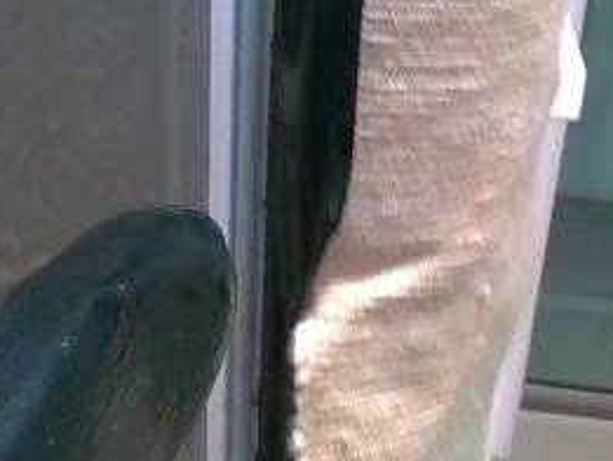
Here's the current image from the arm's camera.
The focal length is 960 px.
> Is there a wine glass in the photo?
No, there isn't one.
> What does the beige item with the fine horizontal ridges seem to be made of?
It seems to be made of woven or knitted fabric.
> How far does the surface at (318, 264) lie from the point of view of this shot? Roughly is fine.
12 centimeters
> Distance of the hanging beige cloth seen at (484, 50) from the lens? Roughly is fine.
12 centimeters
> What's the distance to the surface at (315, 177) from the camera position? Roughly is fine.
11 centimeters
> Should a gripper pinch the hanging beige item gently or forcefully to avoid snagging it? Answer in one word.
Gently
